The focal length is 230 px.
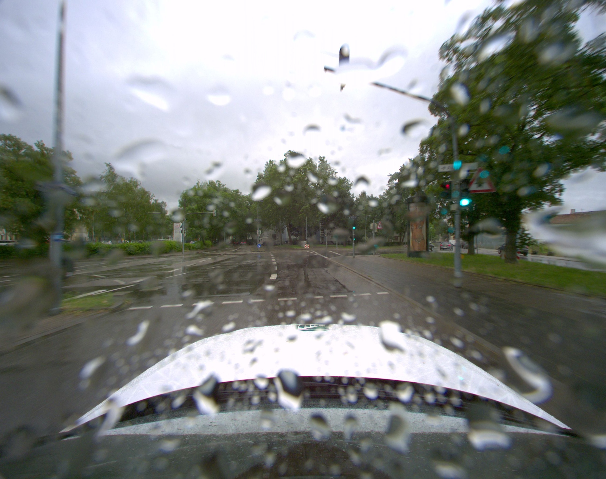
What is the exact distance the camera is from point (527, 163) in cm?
800

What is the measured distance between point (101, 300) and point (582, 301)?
11.1 meters

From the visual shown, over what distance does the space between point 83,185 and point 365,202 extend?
167ft

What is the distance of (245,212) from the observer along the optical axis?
79980mm

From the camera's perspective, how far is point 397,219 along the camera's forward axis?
154 ft

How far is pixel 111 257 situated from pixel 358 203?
58320 millimetres

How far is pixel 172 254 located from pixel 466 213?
30.9 meters

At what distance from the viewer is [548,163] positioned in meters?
8.78

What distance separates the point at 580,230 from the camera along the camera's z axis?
6692cm

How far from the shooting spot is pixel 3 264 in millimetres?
19098

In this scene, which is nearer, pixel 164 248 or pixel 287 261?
pixel 287 261

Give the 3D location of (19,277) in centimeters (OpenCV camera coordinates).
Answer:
(-2470, 334, 1943)

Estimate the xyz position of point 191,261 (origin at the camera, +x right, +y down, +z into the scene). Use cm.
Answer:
(-917, 181, 1799)

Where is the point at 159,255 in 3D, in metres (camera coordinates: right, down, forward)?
(-16.25, 1.93, 25.00)

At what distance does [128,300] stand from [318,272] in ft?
23.0

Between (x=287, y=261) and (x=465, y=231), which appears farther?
(x=465, y=231)

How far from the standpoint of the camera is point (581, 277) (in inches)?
304

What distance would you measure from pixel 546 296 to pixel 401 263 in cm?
790

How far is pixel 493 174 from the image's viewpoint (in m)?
11.2

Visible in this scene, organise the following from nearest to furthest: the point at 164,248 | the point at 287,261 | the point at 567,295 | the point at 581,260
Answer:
the point at 567,295 → the point at 287,261 → the point at 581,260 → the point at 164,248

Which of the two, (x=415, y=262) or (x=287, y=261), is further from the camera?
(x=287, y=261)

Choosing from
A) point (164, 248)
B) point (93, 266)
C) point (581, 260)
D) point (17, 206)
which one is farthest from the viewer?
point (164, 248)

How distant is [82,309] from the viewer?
5153 mm
